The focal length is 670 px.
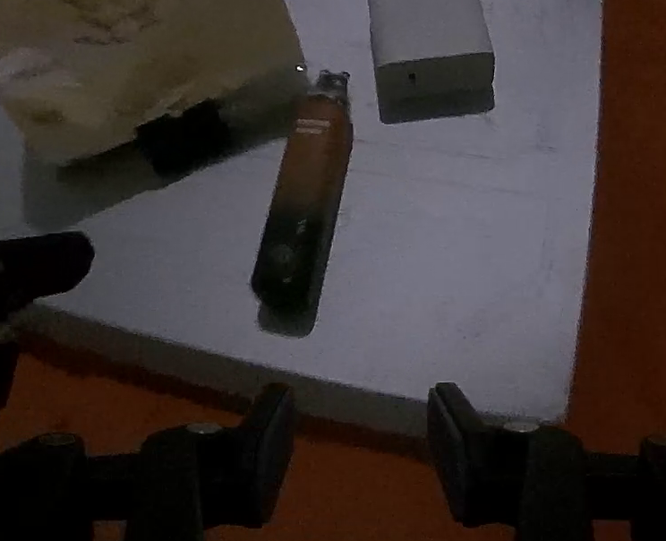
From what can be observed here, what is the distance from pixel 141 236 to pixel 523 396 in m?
0.185

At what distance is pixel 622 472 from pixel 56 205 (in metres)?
0.300

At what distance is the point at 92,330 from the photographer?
0.302 meters

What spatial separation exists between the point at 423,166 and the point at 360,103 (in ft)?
0.152

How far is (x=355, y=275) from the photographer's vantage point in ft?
0.925

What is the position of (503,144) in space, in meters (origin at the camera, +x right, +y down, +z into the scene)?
(0.077, -0.057, 0.291)

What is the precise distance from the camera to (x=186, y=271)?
295mm

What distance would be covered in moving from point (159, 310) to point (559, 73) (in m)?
0.218

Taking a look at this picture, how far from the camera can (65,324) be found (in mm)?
306

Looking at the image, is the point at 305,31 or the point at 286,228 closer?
the point at 286,228

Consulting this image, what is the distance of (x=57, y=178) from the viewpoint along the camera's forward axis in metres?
0.324

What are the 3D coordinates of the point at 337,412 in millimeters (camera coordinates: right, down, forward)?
(1, 60, 278)

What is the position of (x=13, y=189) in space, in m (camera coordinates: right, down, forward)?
(-0.172, -0.042, 0.327)

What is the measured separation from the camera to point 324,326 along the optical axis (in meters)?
0.276

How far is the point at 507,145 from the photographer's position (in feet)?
0.954

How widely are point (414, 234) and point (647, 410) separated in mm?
132

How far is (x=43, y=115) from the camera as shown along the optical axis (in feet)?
0.897

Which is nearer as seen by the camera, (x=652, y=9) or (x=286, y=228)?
(x=286, y=228)

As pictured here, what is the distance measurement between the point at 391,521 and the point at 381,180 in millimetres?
150

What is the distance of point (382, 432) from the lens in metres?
0.284

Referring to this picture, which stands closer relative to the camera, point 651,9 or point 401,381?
point 401,381
